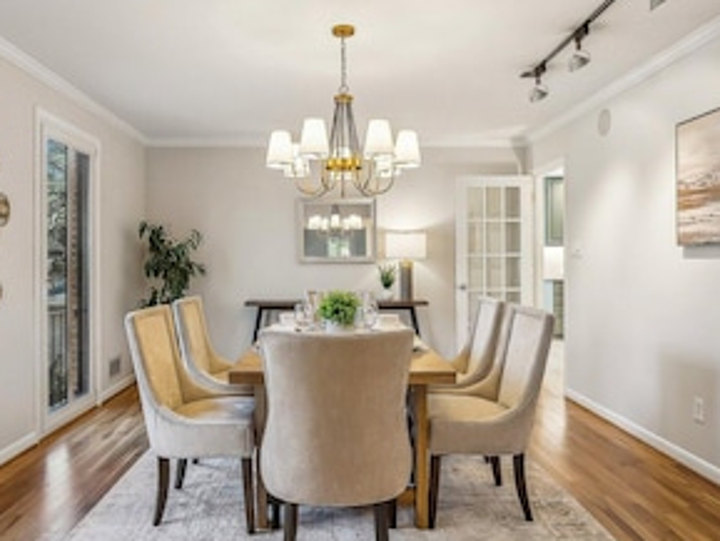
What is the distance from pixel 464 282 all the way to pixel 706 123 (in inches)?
134

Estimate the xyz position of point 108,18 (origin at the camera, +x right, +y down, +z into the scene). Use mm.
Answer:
(-1311, -1305, 3492)

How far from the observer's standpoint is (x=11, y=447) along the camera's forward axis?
159 inches

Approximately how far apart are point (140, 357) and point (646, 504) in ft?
8.19

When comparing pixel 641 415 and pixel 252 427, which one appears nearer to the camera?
pixel 252 427

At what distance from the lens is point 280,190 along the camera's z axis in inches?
272

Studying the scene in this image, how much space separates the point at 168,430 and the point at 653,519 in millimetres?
2227

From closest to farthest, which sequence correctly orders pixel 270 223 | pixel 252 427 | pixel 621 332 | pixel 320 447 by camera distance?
pixel 320 447, pixel 252 427, pixel 621 332, pixel 270 223

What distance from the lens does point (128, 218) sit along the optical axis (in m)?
6.41

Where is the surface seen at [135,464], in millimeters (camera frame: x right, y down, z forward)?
(-1303, 1121, 3926)

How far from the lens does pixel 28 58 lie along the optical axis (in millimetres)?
4152

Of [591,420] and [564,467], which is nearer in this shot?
[564,467]

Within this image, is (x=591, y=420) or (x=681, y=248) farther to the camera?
(x=591, y=420)

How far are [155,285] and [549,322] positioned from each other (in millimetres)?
4761

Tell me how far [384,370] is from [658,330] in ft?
8.53

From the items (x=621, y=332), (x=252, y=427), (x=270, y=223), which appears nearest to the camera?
(x=252, y=427)

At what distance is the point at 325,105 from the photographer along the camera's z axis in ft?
18.0

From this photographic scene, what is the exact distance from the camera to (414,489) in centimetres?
316

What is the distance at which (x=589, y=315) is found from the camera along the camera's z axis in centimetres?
544

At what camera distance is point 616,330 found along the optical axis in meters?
4.94

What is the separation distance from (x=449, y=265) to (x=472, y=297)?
415 millimetres

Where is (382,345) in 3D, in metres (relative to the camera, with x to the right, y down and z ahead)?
(0.07, 0.26, 2.38)

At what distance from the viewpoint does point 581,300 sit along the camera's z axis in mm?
5614
